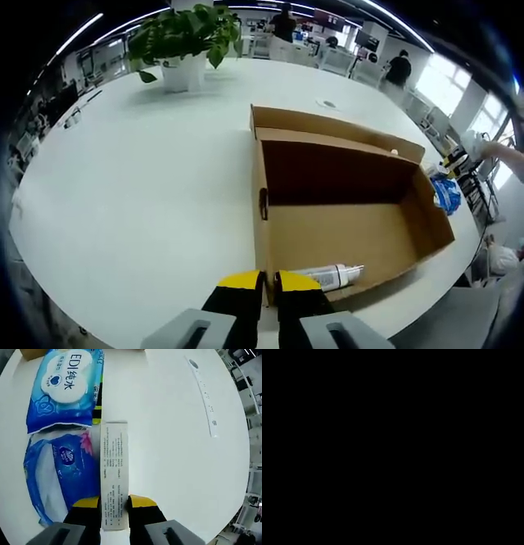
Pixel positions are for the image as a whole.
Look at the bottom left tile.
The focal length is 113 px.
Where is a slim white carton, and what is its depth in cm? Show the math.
Pixel: (114, 473)
Edge pixels: (100, 475), (128, 475)
Span in pixels = 128 - 100 = 28 px
Real span ≈ 2.7 cm
Distance from the camera = focal length · real span / span in pixels = 113 · 2.7 / 28 = 10.9 cm
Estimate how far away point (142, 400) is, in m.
0.186
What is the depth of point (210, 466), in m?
0.206
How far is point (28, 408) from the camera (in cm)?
15.3
